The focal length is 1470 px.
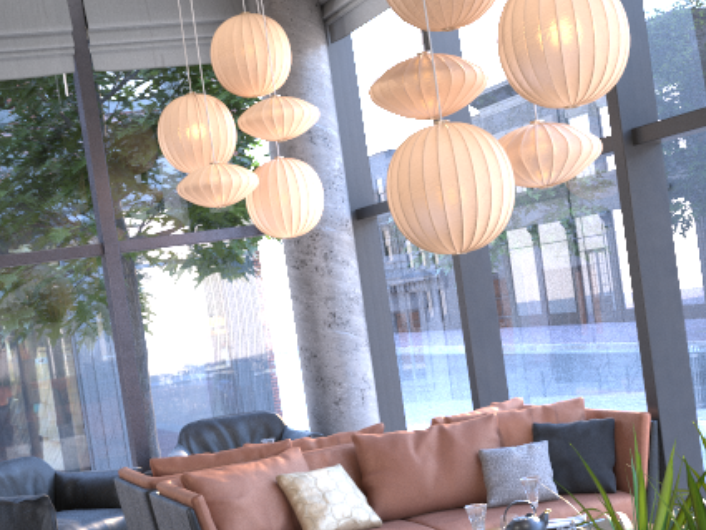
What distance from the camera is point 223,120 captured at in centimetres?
882

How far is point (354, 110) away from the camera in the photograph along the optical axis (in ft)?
34.3

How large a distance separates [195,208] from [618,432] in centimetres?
561

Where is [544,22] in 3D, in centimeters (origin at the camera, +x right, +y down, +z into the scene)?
(65, -82, 504)

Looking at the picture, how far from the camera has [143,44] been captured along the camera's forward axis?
406 inches

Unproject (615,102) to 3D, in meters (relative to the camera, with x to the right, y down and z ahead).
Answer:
(1.20, -0.74, 6.76)

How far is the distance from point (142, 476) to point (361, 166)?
3933 mm

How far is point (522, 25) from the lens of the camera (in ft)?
16.7

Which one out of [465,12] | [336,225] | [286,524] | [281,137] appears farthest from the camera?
[336,225]

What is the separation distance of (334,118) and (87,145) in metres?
1.70

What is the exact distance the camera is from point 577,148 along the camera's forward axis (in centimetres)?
551

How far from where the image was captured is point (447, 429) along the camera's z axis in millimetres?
6938

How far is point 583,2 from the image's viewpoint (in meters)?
5.04

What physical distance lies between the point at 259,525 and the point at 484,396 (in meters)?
2.58

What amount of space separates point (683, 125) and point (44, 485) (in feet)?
15.8

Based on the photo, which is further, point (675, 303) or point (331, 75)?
point (331, 75)

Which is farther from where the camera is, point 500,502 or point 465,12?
point 500,502

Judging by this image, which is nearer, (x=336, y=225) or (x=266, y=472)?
(x=266, y=472)

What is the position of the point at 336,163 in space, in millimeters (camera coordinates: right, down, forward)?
(-111, -691, 10179)

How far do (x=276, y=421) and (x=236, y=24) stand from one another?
2.95m

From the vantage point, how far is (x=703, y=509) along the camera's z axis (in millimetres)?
3131

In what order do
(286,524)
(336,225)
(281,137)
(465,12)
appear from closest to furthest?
(465,12) → (286,524) → (281,137) → (336,225)

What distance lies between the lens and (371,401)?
10166 millimetres
